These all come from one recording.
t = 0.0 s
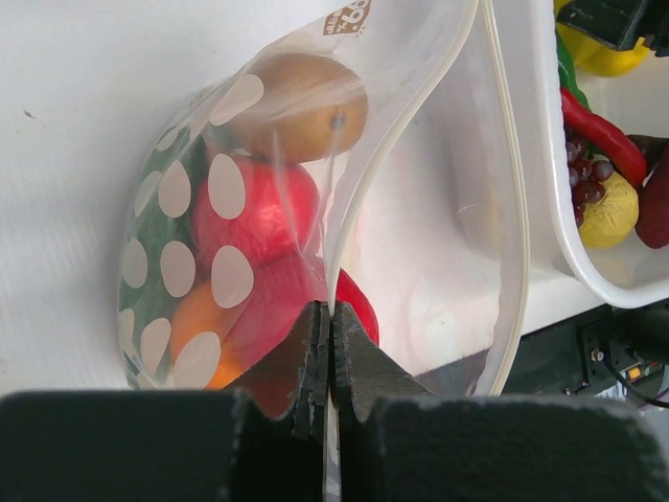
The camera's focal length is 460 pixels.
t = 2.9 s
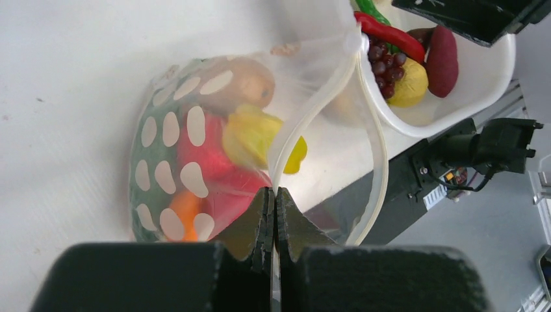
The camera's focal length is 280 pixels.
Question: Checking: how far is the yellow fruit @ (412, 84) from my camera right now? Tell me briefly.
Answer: Somewhere near 0.421 metres.

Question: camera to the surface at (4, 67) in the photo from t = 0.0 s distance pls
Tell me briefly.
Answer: That's 0.303 metres.

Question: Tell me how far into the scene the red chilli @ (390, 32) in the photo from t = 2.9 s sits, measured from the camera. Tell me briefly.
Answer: Roughly 0.394 metres.

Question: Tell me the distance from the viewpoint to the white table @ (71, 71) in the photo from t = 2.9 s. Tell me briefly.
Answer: That's 0.320 metres.

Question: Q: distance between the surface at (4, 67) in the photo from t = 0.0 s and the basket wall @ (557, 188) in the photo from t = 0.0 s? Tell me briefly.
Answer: ~0.372 metres

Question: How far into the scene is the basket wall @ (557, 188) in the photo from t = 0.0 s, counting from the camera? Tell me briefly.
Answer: It's about 0.285 metres away.

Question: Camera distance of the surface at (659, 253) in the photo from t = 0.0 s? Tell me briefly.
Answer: Approximately 0.415 metres.

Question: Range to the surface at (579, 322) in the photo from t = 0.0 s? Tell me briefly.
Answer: I'd estimate 0.511 metres.

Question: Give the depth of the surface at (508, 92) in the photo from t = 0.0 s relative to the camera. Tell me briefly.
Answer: I'd estimate 0.310 metres.

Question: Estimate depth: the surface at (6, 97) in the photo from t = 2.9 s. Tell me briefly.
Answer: 0.297 metres from the camera.

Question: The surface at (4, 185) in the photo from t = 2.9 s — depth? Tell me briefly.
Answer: Around 0.296 metres.

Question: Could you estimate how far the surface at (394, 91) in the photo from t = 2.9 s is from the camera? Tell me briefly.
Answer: Its depth is about 0.426 metres.

